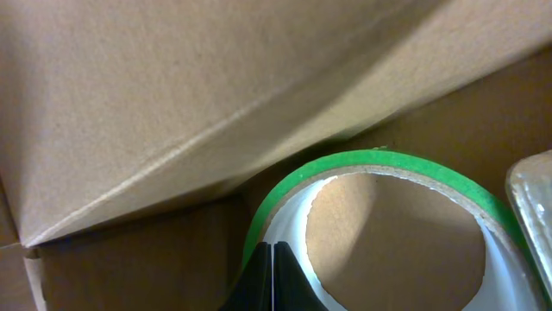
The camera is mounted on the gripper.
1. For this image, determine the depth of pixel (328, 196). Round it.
0.13 m
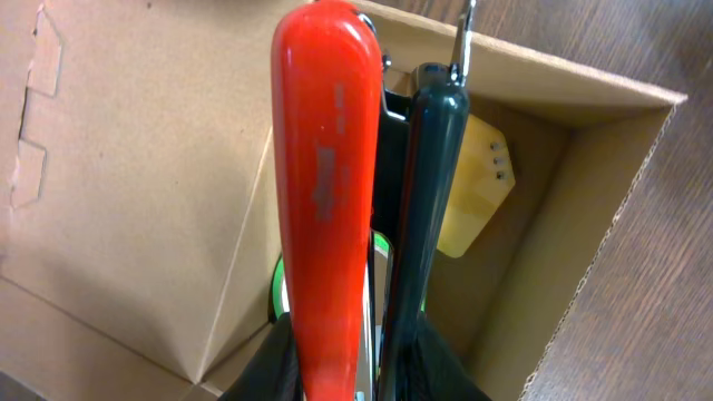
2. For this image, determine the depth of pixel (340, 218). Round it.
0.06 m
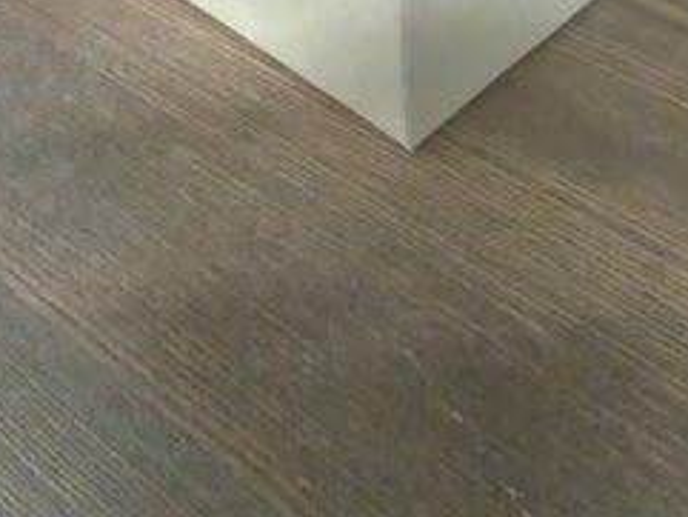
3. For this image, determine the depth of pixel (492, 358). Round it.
0.21 m
